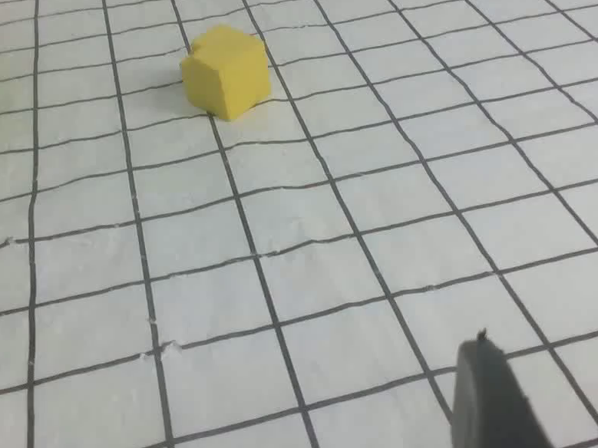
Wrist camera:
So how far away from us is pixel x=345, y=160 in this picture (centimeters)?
36.3cm
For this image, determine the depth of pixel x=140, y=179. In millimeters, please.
359mm
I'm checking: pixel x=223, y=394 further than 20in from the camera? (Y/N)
N
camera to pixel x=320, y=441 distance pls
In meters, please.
0.247m
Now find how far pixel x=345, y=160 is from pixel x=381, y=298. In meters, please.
0.096m
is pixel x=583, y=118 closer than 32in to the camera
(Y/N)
Y
